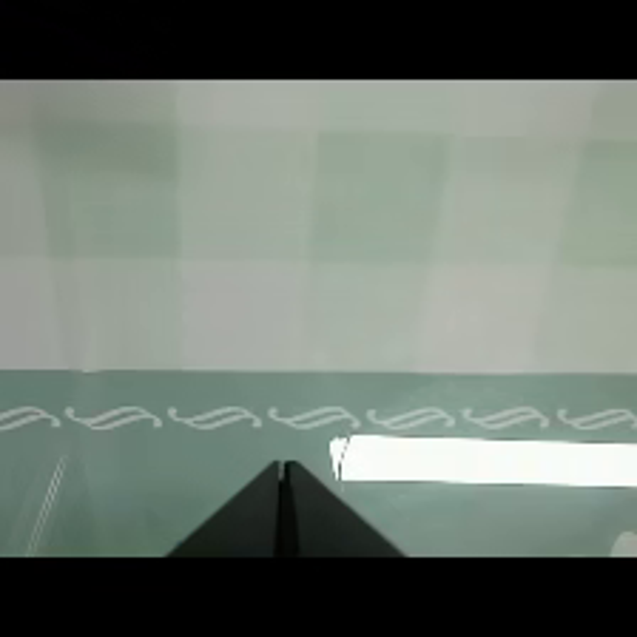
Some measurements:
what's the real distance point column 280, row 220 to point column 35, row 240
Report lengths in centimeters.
Approximately 7.8 cm
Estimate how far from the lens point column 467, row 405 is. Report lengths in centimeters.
Approximately 24.7 cm
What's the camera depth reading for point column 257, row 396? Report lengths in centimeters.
Approximately 24.0 cm
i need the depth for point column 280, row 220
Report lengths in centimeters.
Approximately 20.9 cm
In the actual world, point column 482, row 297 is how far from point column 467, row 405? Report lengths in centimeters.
Approximately 4.4 cm
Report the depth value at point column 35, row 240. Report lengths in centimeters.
Approximately 20.7 cm
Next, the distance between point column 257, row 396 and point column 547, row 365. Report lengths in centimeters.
Approximately 10.8 cm
